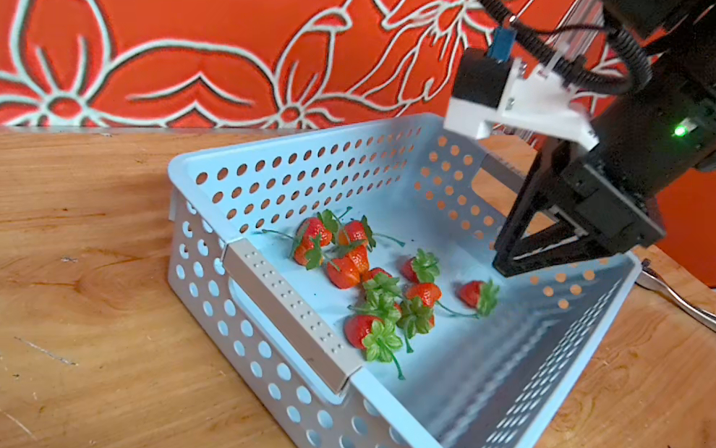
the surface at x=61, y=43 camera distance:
36.2 cm
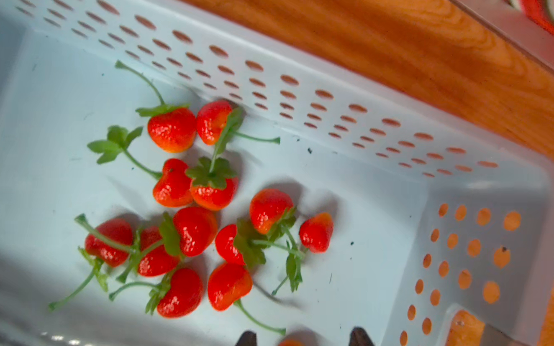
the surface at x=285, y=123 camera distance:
17.3 cm
